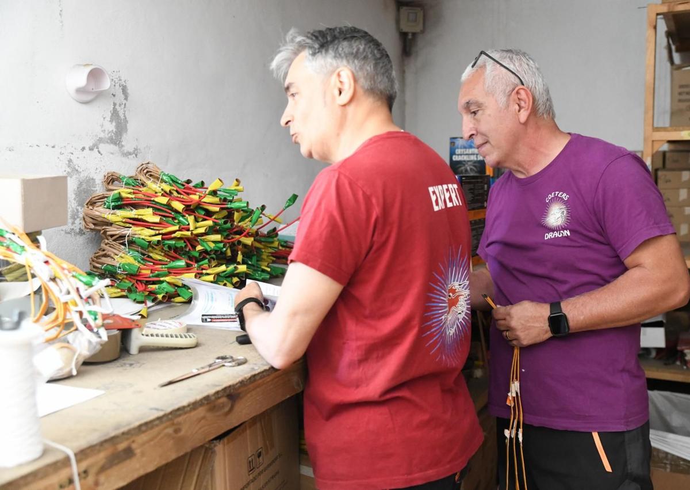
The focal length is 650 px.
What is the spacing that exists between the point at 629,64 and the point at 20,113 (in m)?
3.15

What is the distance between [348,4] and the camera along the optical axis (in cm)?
356

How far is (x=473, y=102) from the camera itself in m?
1.77

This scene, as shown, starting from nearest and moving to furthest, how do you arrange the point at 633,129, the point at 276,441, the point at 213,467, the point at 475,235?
the point at 213,467, the point at 276,441, the point at 475,235, the point at 633,129

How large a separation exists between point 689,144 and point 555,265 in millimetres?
1875

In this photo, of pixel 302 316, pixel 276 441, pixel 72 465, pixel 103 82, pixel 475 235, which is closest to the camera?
pixel 72 465

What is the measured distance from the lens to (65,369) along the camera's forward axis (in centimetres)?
115

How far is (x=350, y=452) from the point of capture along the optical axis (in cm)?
121

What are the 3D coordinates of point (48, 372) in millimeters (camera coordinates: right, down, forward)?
(-485, 208, 1062)

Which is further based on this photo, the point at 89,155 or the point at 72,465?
the point at 89,155

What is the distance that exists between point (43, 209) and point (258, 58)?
163 centimetres

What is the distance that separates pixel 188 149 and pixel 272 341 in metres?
1.47

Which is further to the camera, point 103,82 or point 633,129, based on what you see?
point 633,129

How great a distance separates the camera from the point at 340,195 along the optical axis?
110 centimetres

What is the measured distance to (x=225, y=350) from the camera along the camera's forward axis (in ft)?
4.59

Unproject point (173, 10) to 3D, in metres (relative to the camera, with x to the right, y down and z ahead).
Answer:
(-0.63, -0.86, 2.38)

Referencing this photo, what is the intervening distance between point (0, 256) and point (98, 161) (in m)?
1.04

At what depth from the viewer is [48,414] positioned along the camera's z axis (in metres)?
1.01

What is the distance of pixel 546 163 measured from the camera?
5.57 ft

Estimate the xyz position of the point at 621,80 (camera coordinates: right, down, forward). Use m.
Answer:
(1.56, -0.92, 3.66)

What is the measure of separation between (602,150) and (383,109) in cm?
65

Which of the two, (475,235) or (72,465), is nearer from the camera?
(72,465)

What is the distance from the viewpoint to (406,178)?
1157 millimetres
